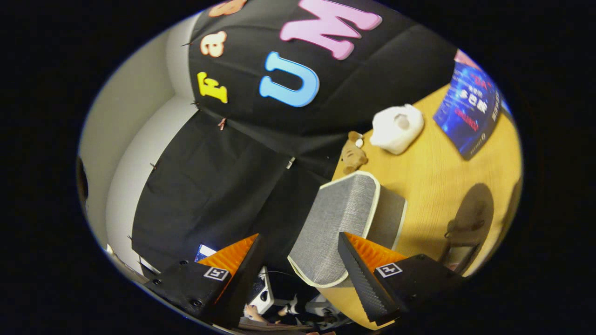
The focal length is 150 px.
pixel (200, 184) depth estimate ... 99.7 cm
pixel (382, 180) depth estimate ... 45.6 cm
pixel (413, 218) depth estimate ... 27.4 cm
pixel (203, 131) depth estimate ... 114.7 cm
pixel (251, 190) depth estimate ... 105.1 cm
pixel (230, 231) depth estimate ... 92.5 cm
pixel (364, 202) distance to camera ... 25.9 cm
